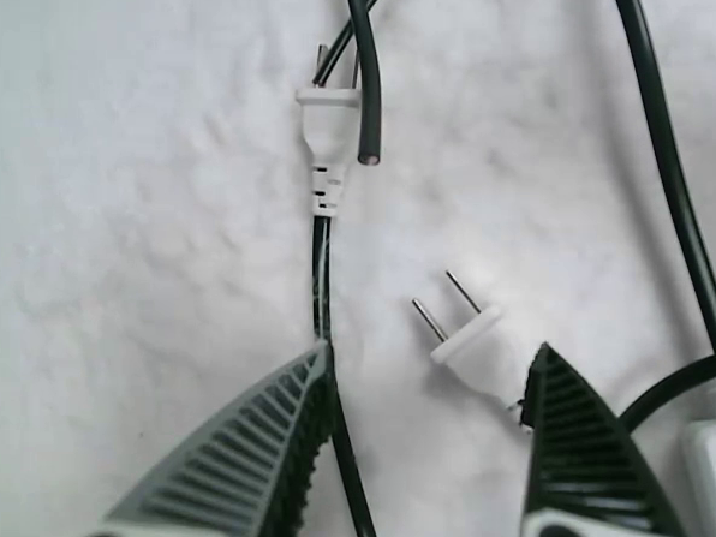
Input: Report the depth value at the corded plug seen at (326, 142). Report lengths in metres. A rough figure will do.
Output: 0.16 metres.
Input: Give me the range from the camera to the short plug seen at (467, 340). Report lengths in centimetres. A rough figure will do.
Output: 15 centimetres.
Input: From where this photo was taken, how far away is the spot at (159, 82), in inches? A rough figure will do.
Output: 8 inches.
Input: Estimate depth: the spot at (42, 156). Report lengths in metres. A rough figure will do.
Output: 0.21 metres.
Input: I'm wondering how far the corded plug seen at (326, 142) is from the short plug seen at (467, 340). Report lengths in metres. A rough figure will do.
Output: 0.07 metres.
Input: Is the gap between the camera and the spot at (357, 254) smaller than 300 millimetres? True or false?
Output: True.
